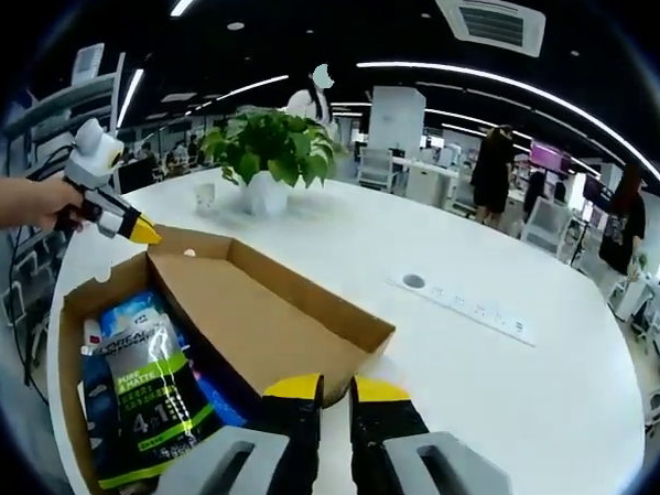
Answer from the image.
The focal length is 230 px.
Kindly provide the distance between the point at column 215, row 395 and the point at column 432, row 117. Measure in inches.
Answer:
265.9 inches
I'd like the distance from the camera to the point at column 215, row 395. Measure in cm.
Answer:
14.0 centimeters
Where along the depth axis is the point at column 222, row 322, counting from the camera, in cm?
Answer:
17.6 centimeters
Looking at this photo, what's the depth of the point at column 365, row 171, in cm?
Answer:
313.2 centimeters
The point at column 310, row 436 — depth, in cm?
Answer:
5.3 centimeters
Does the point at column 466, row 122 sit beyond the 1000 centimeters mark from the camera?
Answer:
no
